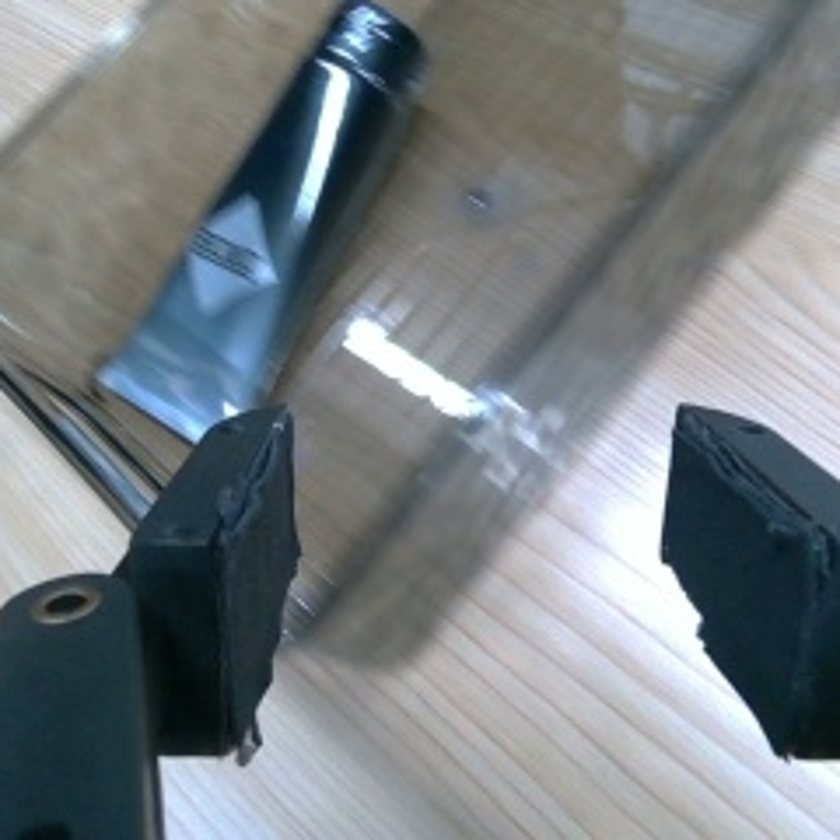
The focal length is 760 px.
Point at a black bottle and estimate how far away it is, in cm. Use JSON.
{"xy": [190, 369], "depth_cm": 23.6}
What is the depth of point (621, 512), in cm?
19.8
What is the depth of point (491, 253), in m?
0.238
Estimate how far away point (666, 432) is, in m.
0.203
